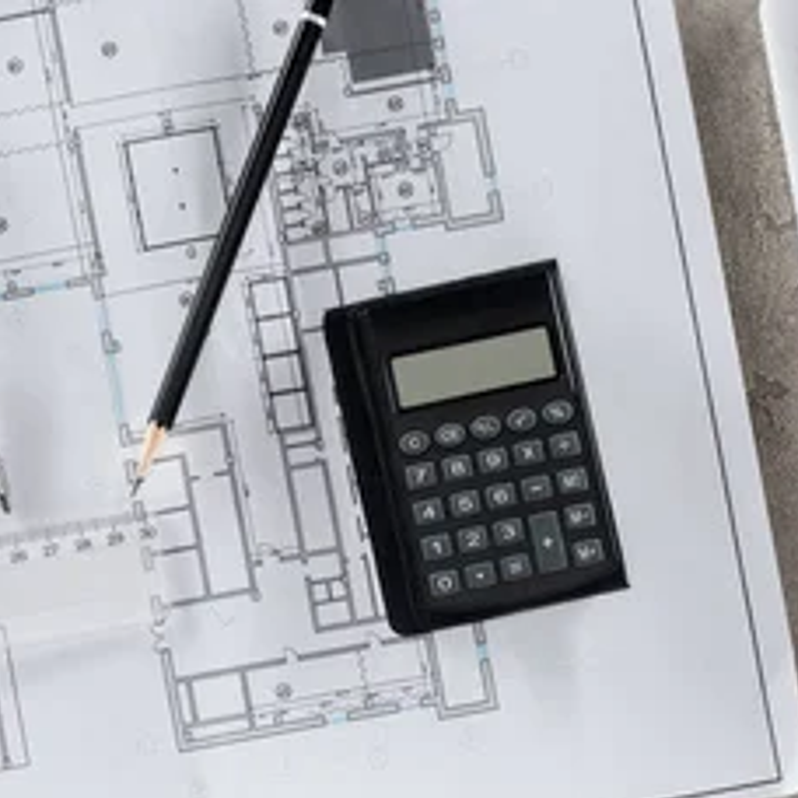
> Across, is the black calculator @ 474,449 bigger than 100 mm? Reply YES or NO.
NO
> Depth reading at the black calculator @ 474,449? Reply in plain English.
Roughly 896 mm from the viewpoint.
